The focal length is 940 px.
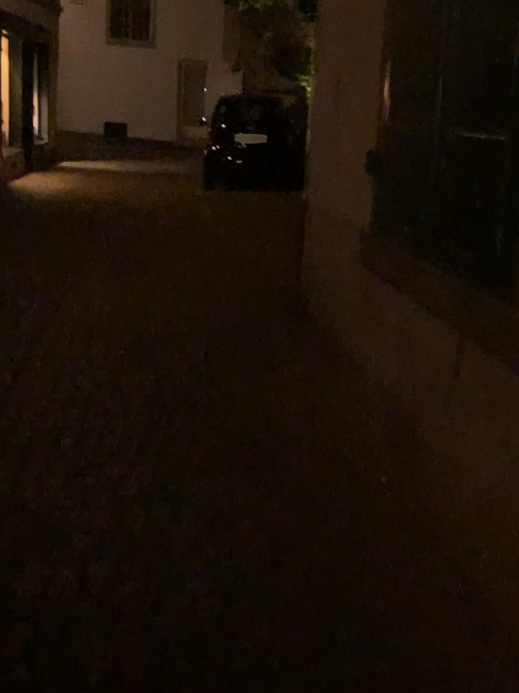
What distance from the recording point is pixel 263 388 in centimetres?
490

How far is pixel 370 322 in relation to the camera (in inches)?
160

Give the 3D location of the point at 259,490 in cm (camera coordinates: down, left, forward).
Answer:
(54, 0, 362)

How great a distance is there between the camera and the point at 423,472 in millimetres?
3500

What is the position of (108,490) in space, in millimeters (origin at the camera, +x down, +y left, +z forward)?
(532, 560, 3578)

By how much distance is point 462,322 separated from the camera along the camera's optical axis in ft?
9.73

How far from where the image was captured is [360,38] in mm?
4058

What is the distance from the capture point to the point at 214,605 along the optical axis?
2806mm

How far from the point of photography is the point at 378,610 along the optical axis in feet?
9.20

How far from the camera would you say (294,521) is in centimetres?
336

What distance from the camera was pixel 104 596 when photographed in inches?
112

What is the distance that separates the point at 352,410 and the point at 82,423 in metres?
1.24

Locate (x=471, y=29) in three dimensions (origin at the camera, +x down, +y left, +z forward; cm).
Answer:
(-97, -65, 281)
